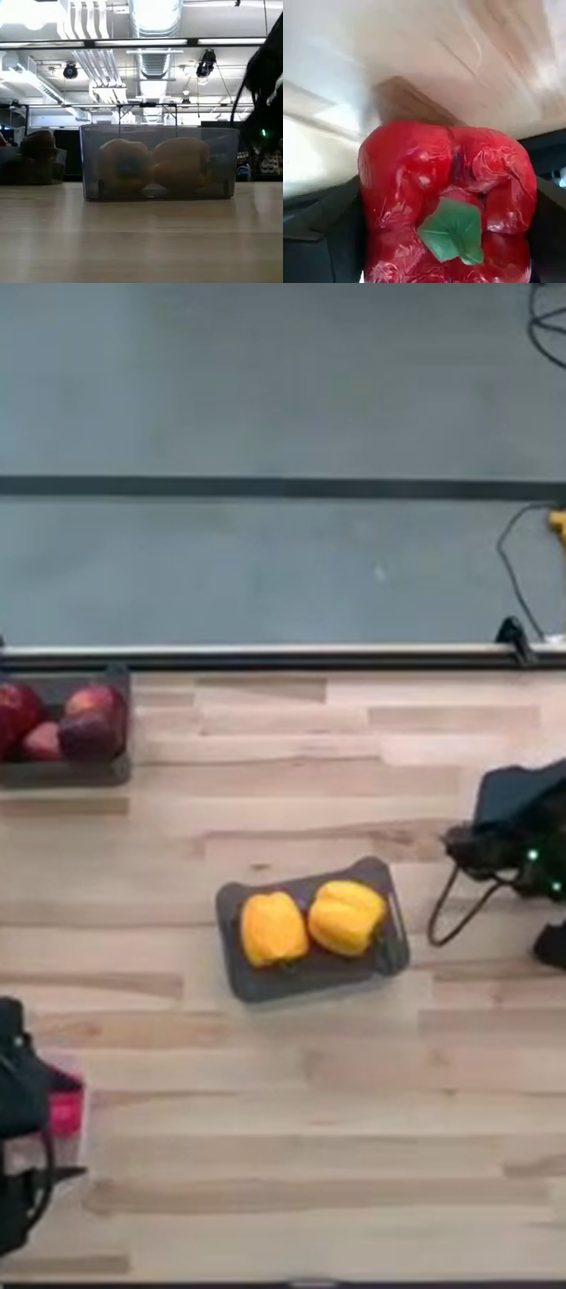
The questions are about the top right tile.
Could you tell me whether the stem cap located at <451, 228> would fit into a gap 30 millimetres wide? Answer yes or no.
Yes.
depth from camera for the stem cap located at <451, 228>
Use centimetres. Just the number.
7.5
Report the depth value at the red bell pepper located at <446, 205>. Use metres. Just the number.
0.077
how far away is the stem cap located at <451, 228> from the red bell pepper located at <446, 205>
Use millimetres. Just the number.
7
